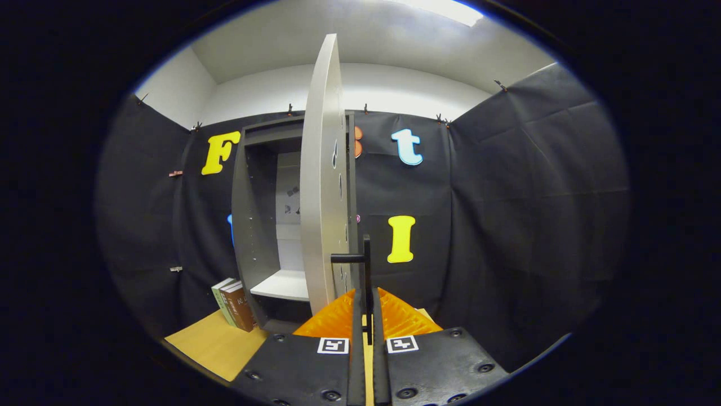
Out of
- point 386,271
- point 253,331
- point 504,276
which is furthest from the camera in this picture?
point 386,271

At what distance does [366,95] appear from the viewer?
104.9 cm

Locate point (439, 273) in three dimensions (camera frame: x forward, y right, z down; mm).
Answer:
(1055, 477, 466)

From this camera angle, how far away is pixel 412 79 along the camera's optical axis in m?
1.111

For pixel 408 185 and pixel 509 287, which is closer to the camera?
pixel 509 287

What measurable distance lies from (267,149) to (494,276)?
1223 millimetres

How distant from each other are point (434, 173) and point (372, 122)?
53.2 cm

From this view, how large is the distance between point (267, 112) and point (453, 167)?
1.242m

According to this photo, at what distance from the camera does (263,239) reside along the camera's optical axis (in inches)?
23.91

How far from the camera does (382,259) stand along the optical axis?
1.020 m

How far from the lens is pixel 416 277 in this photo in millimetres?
1041

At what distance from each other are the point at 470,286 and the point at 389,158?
979mm

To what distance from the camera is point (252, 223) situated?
0.537 m

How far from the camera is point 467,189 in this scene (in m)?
0.933

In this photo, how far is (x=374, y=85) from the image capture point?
1.062 metres

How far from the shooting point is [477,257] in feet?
2.762

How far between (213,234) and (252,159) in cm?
59.7

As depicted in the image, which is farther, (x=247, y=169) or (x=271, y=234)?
(x=271, y=234)

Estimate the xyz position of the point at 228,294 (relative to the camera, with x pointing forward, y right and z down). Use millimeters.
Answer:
(468, -502, 354)

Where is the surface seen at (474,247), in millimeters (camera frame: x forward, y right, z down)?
(873, 602, 232)

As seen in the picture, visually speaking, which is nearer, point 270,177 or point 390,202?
point 270,177

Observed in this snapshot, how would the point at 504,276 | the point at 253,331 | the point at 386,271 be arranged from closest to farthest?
the point at 253,331 → the point at 504,276 → the point at 386,271

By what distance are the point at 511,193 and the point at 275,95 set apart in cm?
149.7
